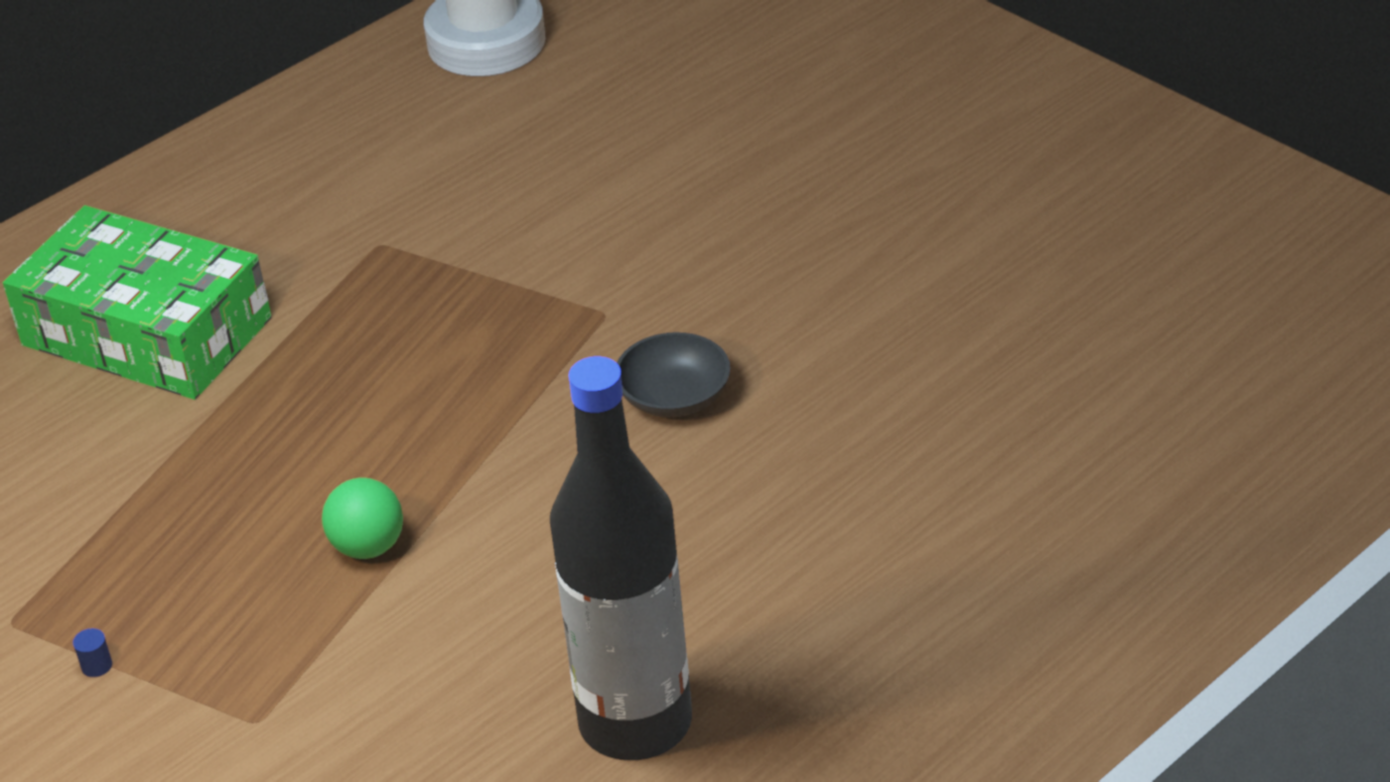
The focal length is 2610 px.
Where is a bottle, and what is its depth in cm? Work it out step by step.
Pixel: (619, 582)
Edges: (556, 566), (676, 550)
Size in pixels = √((676 − 556)² + (566 − 550)²) = 121 px
Real size ≈ 7.4 cm
Distance from the camera = focal length × real size / size in pixels = 2610 × 7.4 / 121 = 159.6 cm
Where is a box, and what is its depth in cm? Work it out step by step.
Pixel: (138, 301)
Edges: (23, 264), (254, 336)
Size in pixels = √((254 − 23)² + (336 − 264)²) = 242 px
Real size ≈ 18.6 cm
Distance from the camera = focal length × real size / size in pixels = 2610 × 18.6 / 242 = 200.6 cm
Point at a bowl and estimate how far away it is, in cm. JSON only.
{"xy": [673, 373], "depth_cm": 196.7}
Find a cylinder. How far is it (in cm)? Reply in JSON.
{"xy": [92, 652], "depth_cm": 175.9}
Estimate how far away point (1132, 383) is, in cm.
193.2
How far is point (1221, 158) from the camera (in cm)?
213.1
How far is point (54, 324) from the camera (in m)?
2.006
